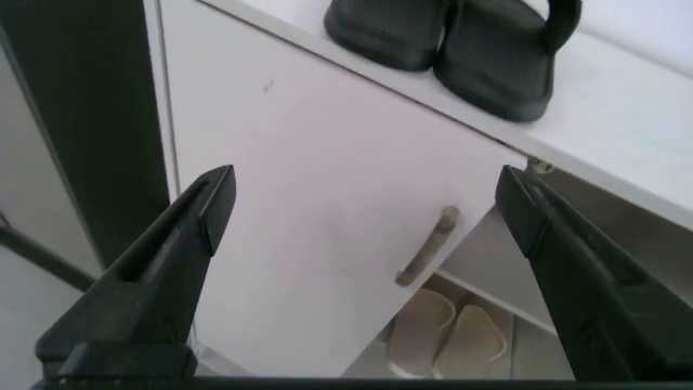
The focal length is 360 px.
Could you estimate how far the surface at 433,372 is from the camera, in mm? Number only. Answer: 527
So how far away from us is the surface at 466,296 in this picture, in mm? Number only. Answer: 585
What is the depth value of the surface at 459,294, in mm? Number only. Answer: 586
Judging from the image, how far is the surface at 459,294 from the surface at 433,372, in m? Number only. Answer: 0.130
